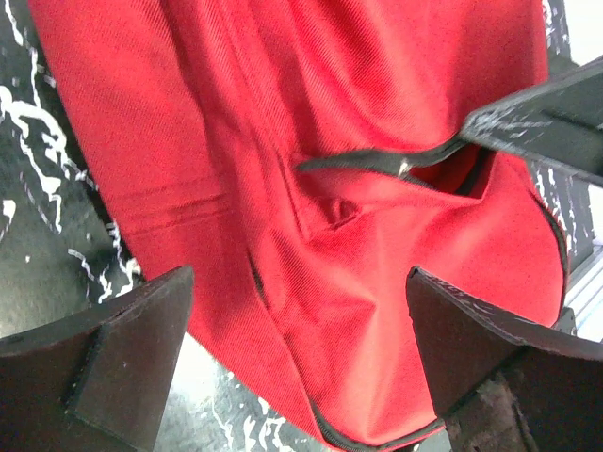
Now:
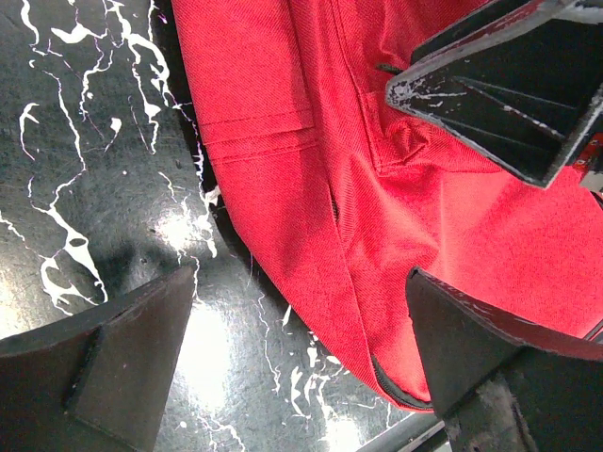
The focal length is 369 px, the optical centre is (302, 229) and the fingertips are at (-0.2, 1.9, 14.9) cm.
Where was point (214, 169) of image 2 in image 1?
[128, 244]
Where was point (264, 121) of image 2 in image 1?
[176, 191]
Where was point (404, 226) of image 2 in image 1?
[339, 284]
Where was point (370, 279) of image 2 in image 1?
[309, 339]
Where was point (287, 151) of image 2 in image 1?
[204, 219]
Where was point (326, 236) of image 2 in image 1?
[252, 310]
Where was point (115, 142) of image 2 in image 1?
[11, 229]
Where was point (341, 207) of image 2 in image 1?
[266, 279]
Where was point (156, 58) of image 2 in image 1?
[48, 128]
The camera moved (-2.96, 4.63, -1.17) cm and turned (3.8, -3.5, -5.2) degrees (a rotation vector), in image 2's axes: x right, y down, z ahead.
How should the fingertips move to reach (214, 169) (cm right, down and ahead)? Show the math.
In image 1: (128, 244)
Lens distortion: small
With the camera's turn undone = (128, 244) rotated by (-3.8, 3.5, 5.2) degrees = (153, 253)
Parallax in y = 253 - 169 = 84 px
Pixels from centre = 253 - 229 = 24 px
Depth = (focal length · move down - pixels from centre · move ahead) / parallax = (369 · 4.63 - 24 · (-1.17)) / 84 = (1708.47 - (-28.08)) / 84 = 1736.55 / 84 = 20.7 cm
Right of the camera = (x - centre x) · depth / focal length = (214 - 302) · 20.7 / 369 = -4.9 cm
Down from the camera = (y - centre y) · depth / focal length = (169 - 229) · 20.7 / 369 = -3.4 cm
From the fingertips = (right, down, depth) - fingertips = (-4.9, -3.4, 20.7) - (-0.2, 1.9, 14.9) = (-4.7, -5.3, 5.8) cm
If I closed now, would that point be between the fingertips? no
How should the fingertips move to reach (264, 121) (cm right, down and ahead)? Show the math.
In image 1: (176, 191)
Lens distortion: small
With the camera's turn undone = (176, 191) rotated by (-3.8, 3.5, 5.2) degrees = (204, 206)
Parallax in y = 206 - 121 = 85 px
Pixels from centre = 206 - 229 = -23 px
Depth = (focal length · move down - pixels from centre · move ahead) / parallax = (369 · 4.63 - (-23) · (-1.17)) / 85 = (1708.47 - 26.91) / 85 = 1681.56 / 85 = 19.8 cm
Right of the camera = (x - centre x) · depth / focal length = (264 - 302) · 19.8 / 369 = -2.0 cm
Down from the camera = (y - centre y) · depth / focal length = (121 - 229) · 19.8 / 369 = -5.8 cm
From the fingertips = (right, down, depth) - fingertips = (-2.0, -5.8, 19.8) - (-0.2, 1.9, 14.9) = (-1.8, -7.7, 4.9) cm
If I closed now, would that point be between the fingertips? no
